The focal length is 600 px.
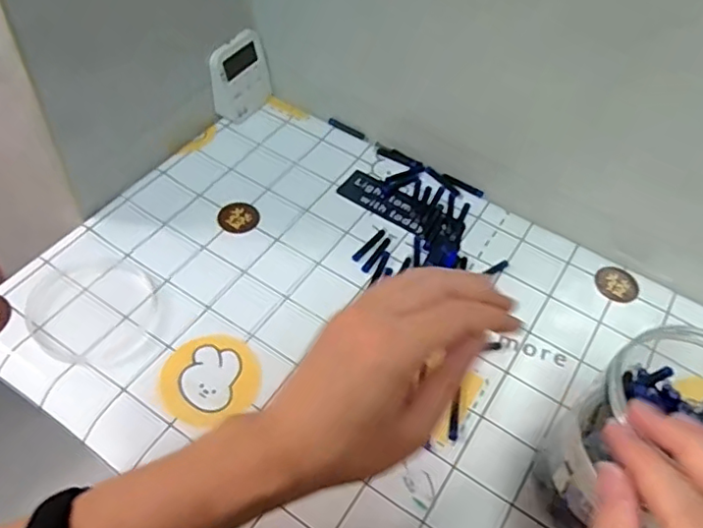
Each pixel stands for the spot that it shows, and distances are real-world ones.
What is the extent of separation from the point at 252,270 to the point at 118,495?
0.273m

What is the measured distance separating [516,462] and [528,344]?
110 millimetres

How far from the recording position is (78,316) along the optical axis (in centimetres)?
50.1

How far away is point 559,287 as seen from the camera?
0.573 metres

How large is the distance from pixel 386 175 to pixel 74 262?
323 mm

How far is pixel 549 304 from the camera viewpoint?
0.561 metres

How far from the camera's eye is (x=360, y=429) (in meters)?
0.302

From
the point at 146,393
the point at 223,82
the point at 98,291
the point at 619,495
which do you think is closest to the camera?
the point at 619,495

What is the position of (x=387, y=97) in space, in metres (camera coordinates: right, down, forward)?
(0.040, -0.185, 0.678)

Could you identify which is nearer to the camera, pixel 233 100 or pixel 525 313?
pixel 525 313

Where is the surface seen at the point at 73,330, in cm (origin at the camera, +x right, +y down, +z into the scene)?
(-22.9, 5.5, 49.1)

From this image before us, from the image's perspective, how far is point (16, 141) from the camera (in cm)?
113.9

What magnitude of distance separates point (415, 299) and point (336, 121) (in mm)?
417

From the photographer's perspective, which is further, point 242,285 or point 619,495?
point 242,285

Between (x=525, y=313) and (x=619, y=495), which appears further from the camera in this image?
(x=525, y=313)

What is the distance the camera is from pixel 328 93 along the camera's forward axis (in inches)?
26.86

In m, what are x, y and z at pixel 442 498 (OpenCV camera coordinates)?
(0.066, 0.170, 0.436)

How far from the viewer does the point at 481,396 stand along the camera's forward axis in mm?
493

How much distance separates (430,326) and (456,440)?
0.624 ft

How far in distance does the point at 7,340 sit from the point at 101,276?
0.296ft

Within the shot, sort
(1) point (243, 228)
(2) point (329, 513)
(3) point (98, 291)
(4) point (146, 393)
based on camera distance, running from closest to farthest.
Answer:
(2) point (329, 513), (4) point (146, 393), (3) point (98, 291), (1) point (243, 228)

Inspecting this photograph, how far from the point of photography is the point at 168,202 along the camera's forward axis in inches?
23.41

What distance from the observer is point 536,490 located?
447mm
